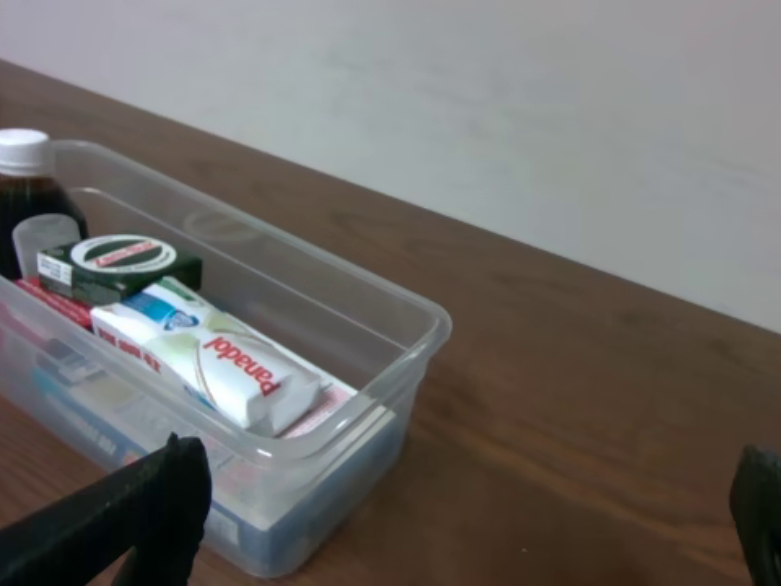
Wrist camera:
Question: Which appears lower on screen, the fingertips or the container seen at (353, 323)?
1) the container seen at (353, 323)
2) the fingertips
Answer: 2

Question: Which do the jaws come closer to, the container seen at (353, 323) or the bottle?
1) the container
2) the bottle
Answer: 1

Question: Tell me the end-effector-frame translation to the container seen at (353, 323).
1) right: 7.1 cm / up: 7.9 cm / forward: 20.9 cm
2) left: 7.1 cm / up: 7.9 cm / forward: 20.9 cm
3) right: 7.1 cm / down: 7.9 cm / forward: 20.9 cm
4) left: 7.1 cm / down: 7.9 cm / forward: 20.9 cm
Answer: 4

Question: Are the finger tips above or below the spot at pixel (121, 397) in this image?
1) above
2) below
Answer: 2

